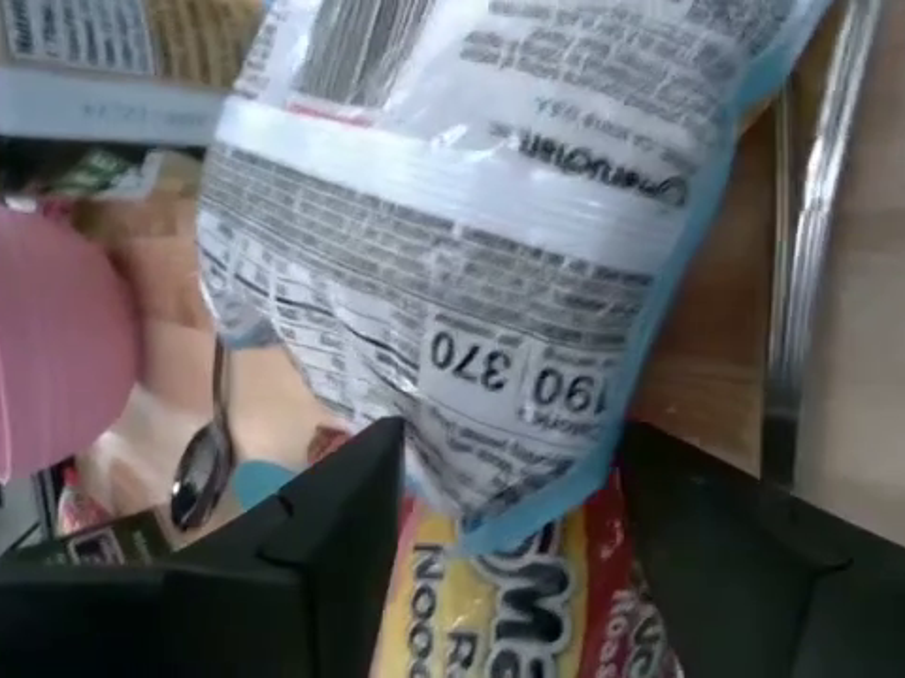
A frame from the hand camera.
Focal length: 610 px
Prompt: Straight-line distance, gripper fingertips to the red ramen packet at <530, 611> in inches?
Response: 1.1

